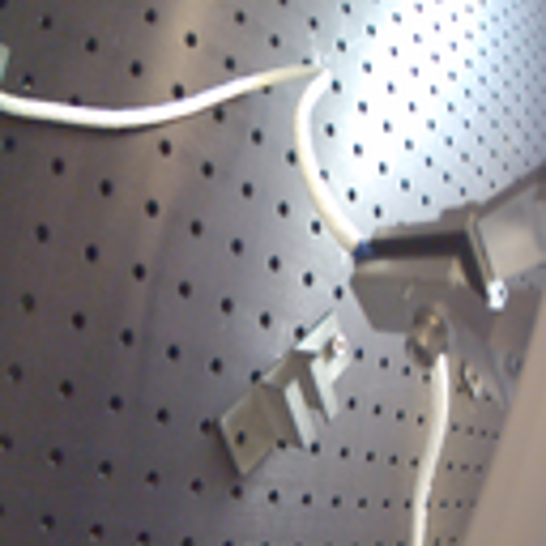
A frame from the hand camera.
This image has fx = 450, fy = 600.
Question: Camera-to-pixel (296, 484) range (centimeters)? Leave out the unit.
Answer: 26.0

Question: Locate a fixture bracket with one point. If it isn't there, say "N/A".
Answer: (287, 398)

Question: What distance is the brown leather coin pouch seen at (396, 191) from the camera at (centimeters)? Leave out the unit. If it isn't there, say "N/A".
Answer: N/A

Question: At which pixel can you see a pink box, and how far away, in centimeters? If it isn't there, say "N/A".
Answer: N/A

